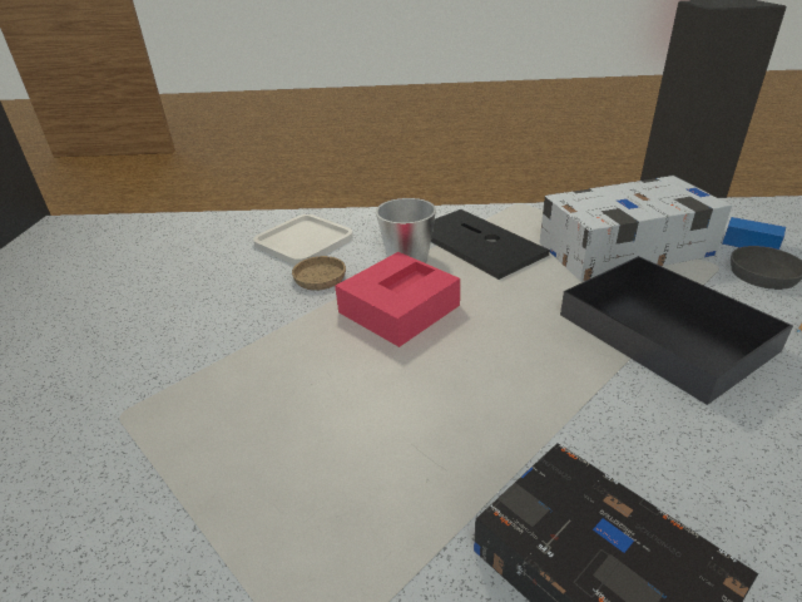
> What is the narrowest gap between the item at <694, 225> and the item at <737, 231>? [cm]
3.3
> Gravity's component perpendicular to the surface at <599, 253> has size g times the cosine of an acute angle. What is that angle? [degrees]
90
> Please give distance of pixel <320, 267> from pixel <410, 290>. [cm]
18.7
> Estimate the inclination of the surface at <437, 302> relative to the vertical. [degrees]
1
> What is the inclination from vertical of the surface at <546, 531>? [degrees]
90
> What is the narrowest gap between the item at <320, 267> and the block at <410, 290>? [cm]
4.9
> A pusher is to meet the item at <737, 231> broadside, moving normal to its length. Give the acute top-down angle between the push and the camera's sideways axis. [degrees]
55
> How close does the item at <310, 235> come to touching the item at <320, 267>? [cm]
0.9
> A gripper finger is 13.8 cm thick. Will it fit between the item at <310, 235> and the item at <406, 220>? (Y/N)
N.
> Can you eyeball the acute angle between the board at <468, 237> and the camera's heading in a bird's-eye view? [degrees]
35
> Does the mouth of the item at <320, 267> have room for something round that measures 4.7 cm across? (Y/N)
Y.
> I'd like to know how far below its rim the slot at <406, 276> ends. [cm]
1.4
